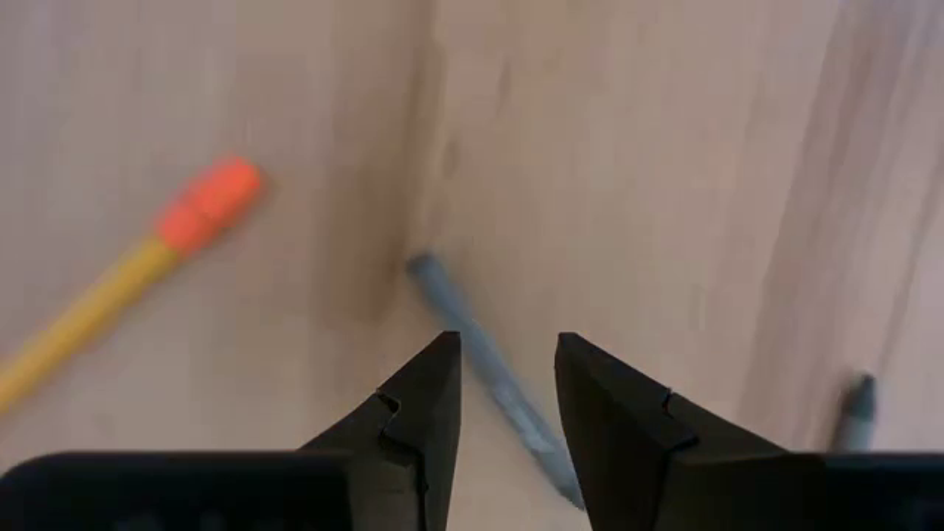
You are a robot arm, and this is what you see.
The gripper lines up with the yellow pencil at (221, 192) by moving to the left.
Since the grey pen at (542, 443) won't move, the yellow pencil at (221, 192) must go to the right in the image to meet it.
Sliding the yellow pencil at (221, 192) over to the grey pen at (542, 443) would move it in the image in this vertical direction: down.
